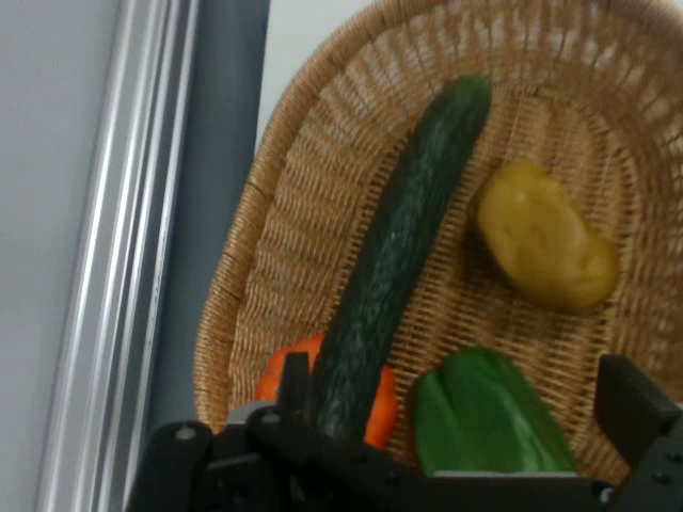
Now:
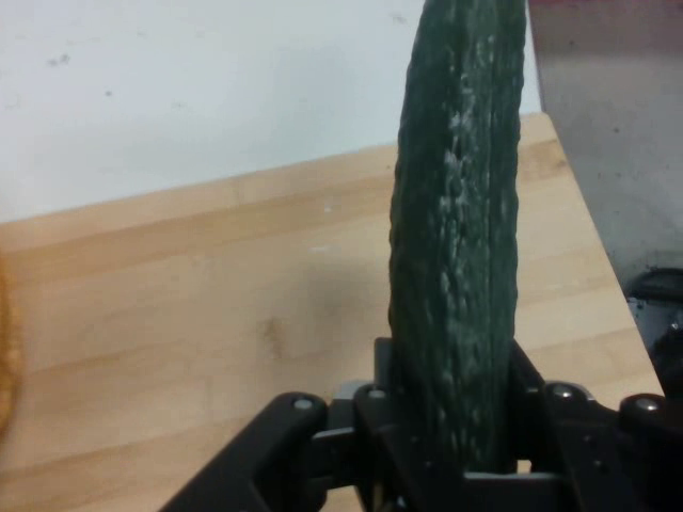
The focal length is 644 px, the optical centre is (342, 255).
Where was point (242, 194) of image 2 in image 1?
out of view
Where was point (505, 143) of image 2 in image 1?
moved
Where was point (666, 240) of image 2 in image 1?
out of view
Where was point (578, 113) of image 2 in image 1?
out of view
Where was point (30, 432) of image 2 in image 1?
out of view
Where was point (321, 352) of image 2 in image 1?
out of view
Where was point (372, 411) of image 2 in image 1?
on the gripper
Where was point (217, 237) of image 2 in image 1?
out of view
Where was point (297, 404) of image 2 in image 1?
on the gripper
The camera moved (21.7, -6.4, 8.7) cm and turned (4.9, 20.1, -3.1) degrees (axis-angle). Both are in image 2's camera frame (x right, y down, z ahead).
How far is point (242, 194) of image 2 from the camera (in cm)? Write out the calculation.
Same point in image 1: out of view, so can't triangulate
Estimated depth ≈ 37.1 cm
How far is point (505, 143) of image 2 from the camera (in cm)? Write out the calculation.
Same point in image 1: it moved, so can't triangulate
Estimated depth ≈ 15.7 cm
